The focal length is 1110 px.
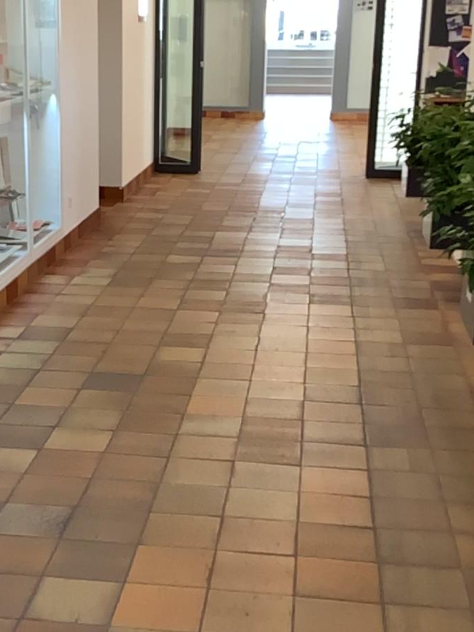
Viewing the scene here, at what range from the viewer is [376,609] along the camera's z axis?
3.20 metres

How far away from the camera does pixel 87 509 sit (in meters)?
3.78

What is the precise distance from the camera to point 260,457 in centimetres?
427

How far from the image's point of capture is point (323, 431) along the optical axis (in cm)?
453

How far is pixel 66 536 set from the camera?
358 centimetres

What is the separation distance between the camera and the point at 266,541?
3.59 metres
